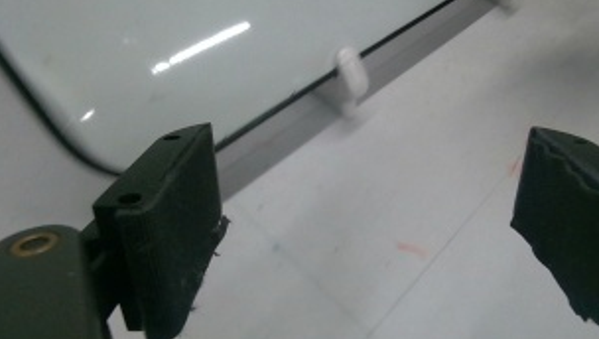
(1) Camera-to-spot at pixel x=91, y=22 range? Tell me briefly.
Solution: I'd say 13.9 cm.
(2) Would you say the spot at pixel x=578, y=168 is behind the spot at pixel x=422, y=85, depth-wise, from the camera's view? Answer yes or no.
Solution: no
(3) I'd like to know the distance between the spot at pixel x=91, y=22 and the spot at pixel x=578, y=168. Tell me briefly.
Solution: Roughly 13.8 cm in a straight line.
(4) Which of the spot at pixel x=142, y=38 and the spot at pixel x=408, y=60 is the camera farther from? Tell me briefly.
Solution: The spot at pixel x=408, y=60 is farther.
(5) Say the depth of the spot at pixel x=438, y=91. Tell me briefly.
Solution: 23.9 cm, roughly.
(6) Given 50 cm, is the spot at pixel x=333, y=89 nearer the camera than that? Answer yes or no.
Solution: yes
